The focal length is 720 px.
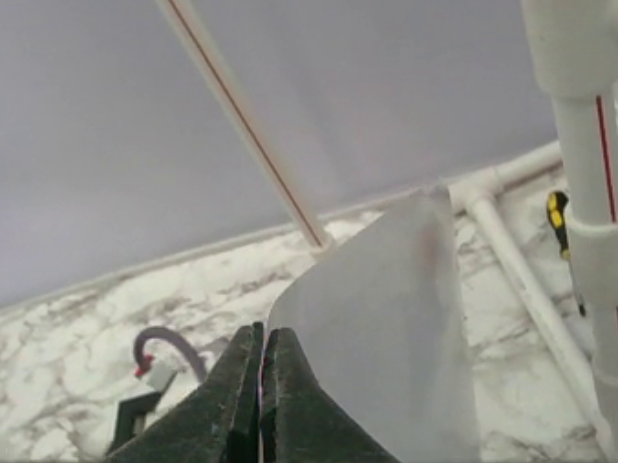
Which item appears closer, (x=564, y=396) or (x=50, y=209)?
(x=564, y=396)

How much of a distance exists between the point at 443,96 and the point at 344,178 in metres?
0.166

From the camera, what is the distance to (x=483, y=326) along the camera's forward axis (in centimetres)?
73.3

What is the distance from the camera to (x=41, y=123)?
2.821 feet

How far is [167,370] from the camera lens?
86.8 cm

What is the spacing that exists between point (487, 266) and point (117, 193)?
479 millimetres

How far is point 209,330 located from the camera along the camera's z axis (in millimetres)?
884

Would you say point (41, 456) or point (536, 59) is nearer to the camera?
point (536, 59)

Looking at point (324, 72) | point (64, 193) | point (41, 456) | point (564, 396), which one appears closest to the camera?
point (564, 396)

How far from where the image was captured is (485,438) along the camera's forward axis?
0.653m

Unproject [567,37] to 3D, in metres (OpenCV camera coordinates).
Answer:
(0.098, -0.073, 0.273)

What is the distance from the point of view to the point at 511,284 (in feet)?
2.477

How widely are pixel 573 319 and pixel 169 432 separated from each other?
669mm

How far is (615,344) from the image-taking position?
16.84 inches

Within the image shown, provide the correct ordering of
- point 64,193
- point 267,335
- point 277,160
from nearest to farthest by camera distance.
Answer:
point 267,335
point 277,160
point 64,193

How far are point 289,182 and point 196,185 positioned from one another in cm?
20.4

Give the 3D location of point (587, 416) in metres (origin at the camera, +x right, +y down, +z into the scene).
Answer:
(0.244, 0.162, 0.626)

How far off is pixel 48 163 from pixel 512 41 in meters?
0.576

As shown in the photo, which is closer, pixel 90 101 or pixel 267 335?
pixel 267 335

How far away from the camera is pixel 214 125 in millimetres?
858

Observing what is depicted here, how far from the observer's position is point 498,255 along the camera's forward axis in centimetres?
76.3

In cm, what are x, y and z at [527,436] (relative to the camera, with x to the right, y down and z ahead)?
(19.5, 18.3, 63.8)
